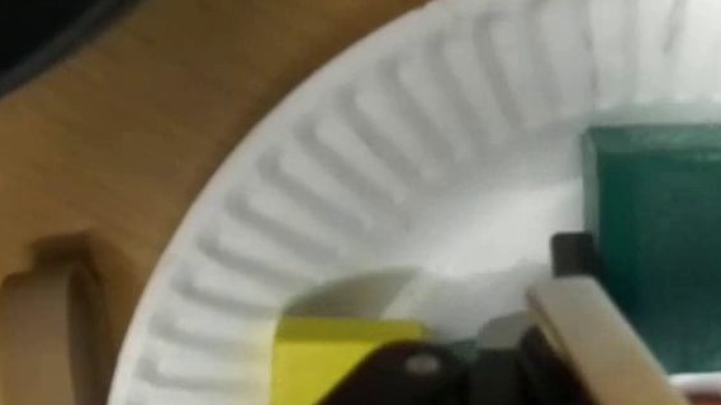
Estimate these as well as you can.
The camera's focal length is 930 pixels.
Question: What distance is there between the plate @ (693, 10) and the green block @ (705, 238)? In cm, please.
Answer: 4.2 centimetres

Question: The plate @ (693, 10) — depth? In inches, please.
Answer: 6.2 inches

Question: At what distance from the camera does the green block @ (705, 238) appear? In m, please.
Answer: 0.146 metres

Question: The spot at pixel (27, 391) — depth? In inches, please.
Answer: 7.3 inches

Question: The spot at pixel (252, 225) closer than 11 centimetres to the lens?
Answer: nope

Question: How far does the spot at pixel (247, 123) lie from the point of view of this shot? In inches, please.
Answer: 7.3 inches

